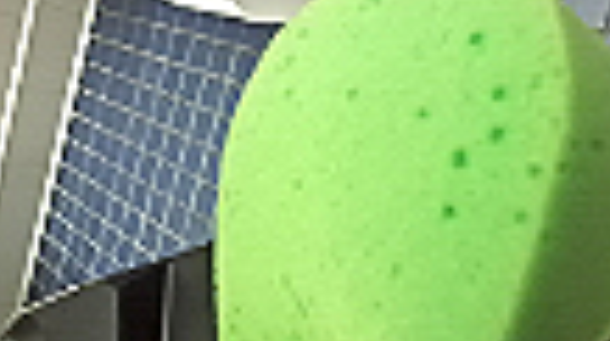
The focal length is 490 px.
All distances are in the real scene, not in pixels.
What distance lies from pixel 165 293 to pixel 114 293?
43 millimetres

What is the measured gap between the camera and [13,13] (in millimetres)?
918

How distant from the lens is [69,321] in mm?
457

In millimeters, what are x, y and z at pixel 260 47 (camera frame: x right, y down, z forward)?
(-62, -175, 714)

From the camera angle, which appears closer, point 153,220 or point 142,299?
point 142,299

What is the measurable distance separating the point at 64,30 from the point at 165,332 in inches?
30.22

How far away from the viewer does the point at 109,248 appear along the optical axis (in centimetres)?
90.6

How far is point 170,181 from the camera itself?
0.816 meters

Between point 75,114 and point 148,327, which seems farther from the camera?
point 75,114

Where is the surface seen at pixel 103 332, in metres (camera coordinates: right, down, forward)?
(-0.172, 0.140, 0.422)

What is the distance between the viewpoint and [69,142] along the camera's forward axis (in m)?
1.013

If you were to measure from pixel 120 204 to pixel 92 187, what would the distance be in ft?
0.317

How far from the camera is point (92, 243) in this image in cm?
94.0

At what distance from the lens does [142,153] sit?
867 millimetres

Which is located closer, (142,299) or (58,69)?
(142,299)

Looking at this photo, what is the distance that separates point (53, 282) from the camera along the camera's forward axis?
39.89 inches

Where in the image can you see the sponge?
(439,198)

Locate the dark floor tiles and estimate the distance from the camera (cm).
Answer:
(142,142), 87.0 cm

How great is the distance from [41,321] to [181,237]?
1.008 feet
